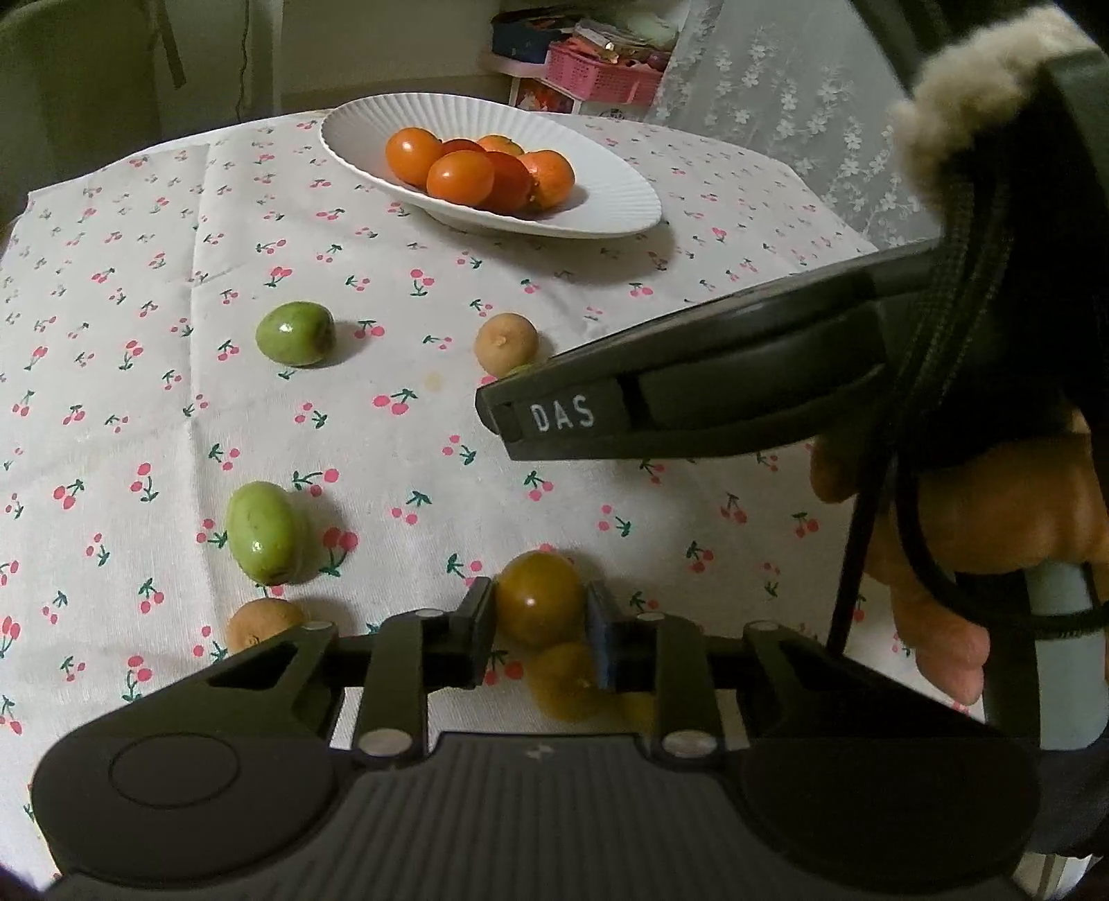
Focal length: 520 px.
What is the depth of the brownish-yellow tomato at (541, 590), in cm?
15.2
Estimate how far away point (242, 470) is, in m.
0.17
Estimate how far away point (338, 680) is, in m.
0.09
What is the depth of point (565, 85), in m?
0.98
